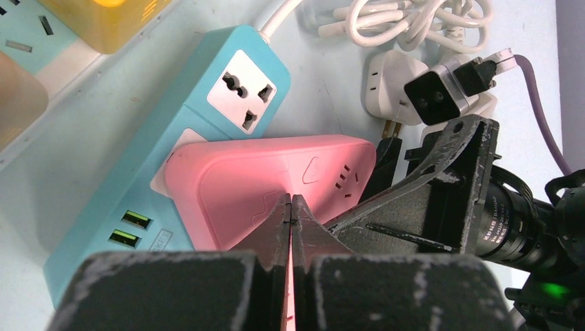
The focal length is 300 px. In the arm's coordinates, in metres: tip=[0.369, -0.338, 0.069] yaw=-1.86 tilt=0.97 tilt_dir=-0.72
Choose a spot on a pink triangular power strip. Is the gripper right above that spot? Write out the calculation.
Pink triangular power strip: at (276, 172)
Spot straight below the gripper: (245, 192)
Error right in the picture ≈ -0.008 m, after correcting for the viewing angle (in raw pixels, the point is right of the landing spot)
Error up in the picture ≈ 0.016 m
Picture right, in the arm's axes = (cos(yaw), sin(yaw)) = (cos(-1.86), sin(-1.86)) = (-0.285, -0.958)
Picture up, in the arm's axes = (-sin(yaw), cos(yaw)) = (0.958, -0.285)
Move = error right · picture right + error up · picture up = -0.008 · (-0.285, -0.958) + 0.016 · (0.958, -0.285) = (0.018, 0.003) m
Goal = tip + move = (0.369, -0.338) + (0.018, 0.003) = (0.387, -0.335) m
Distance to move = √(0.018² + 0.003²) = 0.018 m
Lined up (within 0.02 m)? 0.018 < 0.02, so yes
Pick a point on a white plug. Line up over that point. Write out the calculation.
White plug: at (388, 86)
Spot straight below the gripper: (245, 192)
Error right in the picture ≈ 0.118 m
Error up in the picture ≈ 0.082 m
Picture right, in the arm's axes = (cos(yaw), sin(yaw)) = (cos(-1.86), sin(-1.86)) = (-0.285, -0.958)
Picture up, in the arm's axes = (-sin(yaw), cos(yaw)) = (0.958, -0.285)
Move = error right · picture right + error up · picture up = 0.118 · (-0.285, -0.958) + 0.082 · (0.958, -0.285) = (0.045, -0.136) m
Goal = tip + move = (0.369, -0.338) + (0.045, -0.136) = (0.414, -0.474) m
Distance to move = √(0.045² + (-0.136)²) = 0.143 m
Already lined up (within 0.02 m)? 0.143 ≥ 0.02, so no
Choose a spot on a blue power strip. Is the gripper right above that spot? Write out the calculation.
Blue power strip: at (207, 116)
Spot straight below the gripper: (245, 192)
Error right in the picture ≈ -0.035 m
Error up in the picture ≈ 0.045 m
Picture right, in the arm's axes = (cos(yaw), sin(yaw)) = (cos(-1.86), sin(-1.86)) = (-0.285, -0.958)
Picture up, in the arm's axes = (-sin(yaw), cos(yaw)) = (0.958, -0.285)
Move = error right · picture right + error up · picture up = -0.035 · (-0.285, -0.958) + 0.045 · (0.958, -0.285) = (0.053, 0.021) m
Goal = tip + move = (0.369, -0.338) + (0.053, 0.021) = (0.422, -0.317) m
Distance to move = √(0.053² + 0.021²) = 0.057 m
Lined up (within 0.02 m)? 0.057 ≥ 0.02, so no
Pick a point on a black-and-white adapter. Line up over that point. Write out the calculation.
Black-and-white adapter: at (437, 93)
Spot straight below the gripper: (245, 192)
Error right in the picture ≈ 0.126 m
Error up in the picture ≈ 0.070 m
Picture right, in the arm's axes = (cos(yaw), sin(yaw)) = (cos(-1.86), sin(-1.86)) = (-0.285, -0.958)
Picture up, in the arm's axes = (-sin(yaw), cos(yaw)) = (0.958, -0.285)
Move = error right · picture right + error up · picture up = 0.126 · (-0.285, -0.958) + 0.070 · (0.958, -0.285) = (0.031, -0.141) m
Goal = tip + move = (0.369, -0.338) + (0.031, -0.141) = (0.400, -0.479) m
Distance to move = √(0.031² + (-0.141)²) = 0.144 m
Already lined up (within 0.02 m)? 0.144 ≥ 0.02, so no
